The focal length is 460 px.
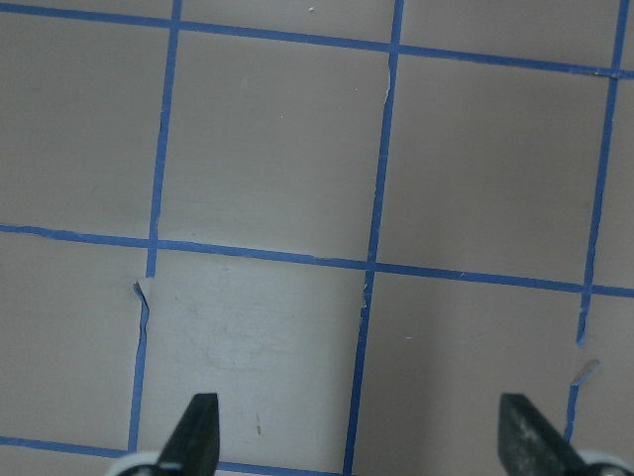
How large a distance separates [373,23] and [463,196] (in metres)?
0.212

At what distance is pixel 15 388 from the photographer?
50.5 centimetres

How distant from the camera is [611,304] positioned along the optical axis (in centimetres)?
50.7

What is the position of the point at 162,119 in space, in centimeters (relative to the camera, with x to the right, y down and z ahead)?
(-17.3, -12.8, 49.9)

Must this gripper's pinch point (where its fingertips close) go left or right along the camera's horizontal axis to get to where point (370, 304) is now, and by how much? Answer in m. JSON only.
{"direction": "right", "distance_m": 0.043}

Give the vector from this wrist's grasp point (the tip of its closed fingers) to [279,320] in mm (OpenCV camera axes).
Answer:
(-58, 34, 345)

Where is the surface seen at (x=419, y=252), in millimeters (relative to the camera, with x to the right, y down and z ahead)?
(108, 17, 504)

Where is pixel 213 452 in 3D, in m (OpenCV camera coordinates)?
(-0.033, 0.066, 0.140)

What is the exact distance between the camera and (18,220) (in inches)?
19.71

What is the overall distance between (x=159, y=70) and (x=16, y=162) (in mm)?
186

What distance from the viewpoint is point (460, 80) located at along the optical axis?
19.65 inches

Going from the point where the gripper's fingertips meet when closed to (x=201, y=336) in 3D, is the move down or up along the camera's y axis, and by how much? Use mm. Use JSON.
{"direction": "down", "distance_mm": 51}

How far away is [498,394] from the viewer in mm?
509

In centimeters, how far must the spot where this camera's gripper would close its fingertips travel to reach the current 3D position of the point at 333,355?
35.4

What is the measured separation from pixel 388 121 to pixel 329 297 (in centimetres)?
20.4

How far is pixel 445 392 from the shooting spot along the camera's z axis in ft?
1.669

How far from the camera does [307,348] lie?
50.6cm

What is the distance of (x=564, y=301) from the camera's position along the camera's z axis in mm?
507

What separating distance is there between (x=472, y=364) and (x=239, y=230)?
297 mm

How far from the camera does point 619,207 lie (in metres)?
0.504

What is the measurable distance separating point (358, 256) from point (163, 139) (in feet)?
0.812

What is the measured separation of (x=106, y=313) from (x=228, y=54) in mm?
314
